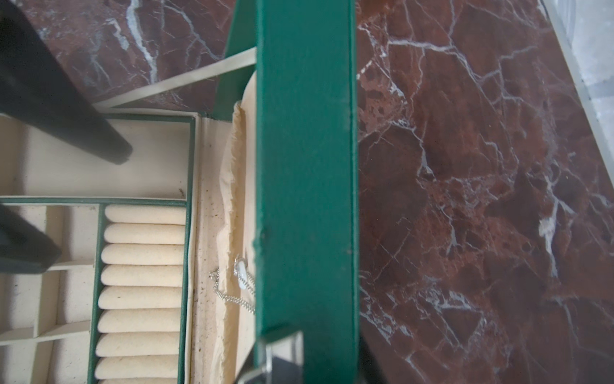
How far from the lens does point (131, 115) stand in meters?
0.20

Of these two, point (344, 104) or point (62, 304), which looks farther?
point (62, 304)

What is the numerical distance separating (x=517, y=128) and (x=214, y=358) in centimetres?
38.9

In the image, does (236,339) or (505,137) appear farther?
(505,137)

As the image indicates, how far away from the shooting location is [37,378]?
0.19 m

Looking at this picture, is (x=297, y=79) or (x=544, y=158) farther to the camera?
(x=544, y=158)

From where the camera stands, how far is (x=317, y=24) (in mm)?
63

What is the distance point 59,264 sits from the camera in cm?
19.8

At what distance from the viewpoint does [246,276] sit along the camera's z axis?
15.1 centimetres

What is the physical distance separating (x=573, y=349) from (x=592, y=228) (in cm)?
13.4

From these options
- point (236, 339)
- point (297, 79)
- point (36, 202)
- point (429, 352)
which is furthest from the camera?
point (429, 352)

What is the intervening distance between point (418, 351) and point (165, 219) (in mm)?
285

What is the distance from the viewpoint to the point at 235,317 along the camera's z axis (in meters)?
0.17

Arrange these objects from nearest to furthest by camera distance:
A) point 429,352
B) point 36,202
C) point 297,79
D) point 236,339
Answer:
point 297,79 → point 236,339 → point 36,202 → point 429,352

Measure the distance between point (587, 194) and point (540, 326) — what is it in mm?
159

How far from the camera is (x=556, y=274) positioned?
0.29 meters

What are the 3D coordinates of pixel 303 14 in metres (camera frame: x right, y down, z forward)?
(-0.001, -0.043, 0.062)

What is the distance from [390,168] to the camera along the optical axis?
0.28 meters

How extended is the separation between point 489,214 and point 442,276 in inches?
3.48

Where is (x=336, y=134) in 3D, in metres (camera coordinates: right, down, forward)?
(0.007, -0.014, 0.062)

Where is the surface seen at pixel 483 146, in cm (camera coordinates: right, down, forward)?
(20.8, -5.0, 28.4)

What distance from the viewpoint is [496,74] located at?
289 millimetres

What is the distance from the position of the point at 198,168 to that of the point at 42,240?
10.2cm
